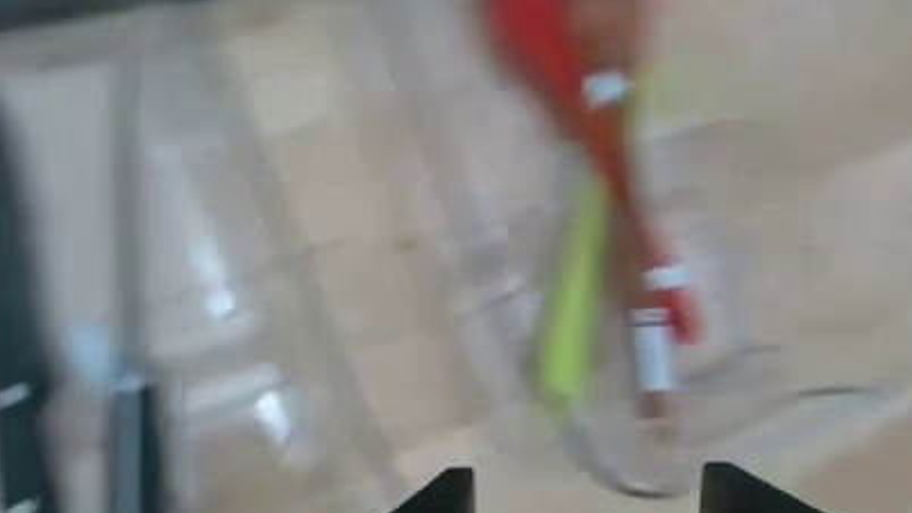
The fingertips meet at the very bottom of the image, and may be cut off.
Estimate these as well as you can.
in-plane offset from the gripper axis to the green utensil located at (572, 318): 1.5 centimetres right, 3.9 centimetres down.
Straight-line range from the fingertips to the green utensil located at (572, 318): 22.3 centimetres.
